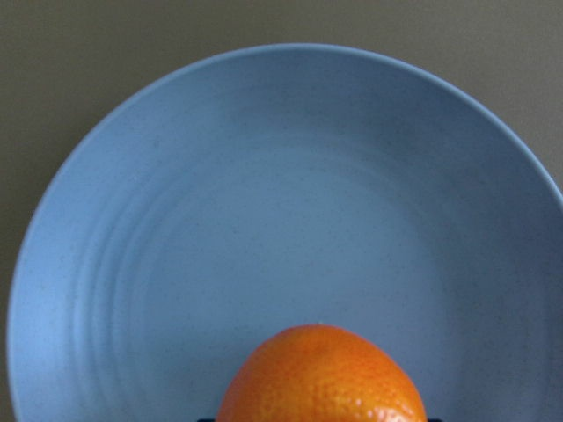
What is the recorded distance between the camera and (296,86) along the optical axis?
6.80 inches

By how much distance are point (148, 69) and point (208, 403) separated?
16.1cm

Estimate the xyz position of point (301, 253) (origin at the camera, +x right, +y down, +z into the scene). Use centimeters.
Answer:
(0.8, 2.0, 18.2)

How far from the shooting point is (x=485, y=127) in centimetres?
16.2

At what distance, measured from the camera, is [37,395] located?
0.16m

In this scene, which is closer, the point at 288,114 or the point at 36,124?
the point at 288,114

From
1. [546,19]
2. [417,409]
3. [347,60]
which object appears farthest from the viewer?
[546,19]

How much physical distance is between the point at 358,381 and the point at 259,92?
0.390 feet

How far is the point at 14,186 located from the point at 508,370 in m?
0.24

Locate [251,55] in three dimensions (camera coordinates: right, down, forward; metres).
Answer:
(-0.012, -0.061, 0.161)

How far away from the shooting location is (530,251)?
162mm

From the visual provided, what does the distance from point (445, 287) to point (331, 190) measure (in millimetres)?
65

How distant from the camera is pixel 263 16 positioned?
198 mm

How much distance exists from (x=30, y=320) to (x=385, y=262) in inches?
5.90

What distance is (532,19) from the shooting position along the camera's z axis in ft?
0.61

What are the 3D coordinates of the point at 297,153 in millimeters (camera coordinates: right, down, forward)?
(7, -26, 185)

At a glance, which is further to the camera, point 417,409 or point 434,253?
point 434,253

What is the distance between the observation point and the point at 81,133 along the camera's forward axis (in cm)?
20.1

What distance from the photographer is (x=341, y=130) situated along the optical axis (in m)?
0.18

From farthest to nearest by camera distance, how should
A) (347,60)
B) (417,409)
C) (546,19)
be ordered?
(546,19) → (347,60) → (417,409)

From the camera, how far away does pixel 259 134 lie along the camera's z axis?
184 mm

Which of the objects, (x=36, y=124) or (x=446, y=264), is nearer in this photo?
(x=446, y=264)
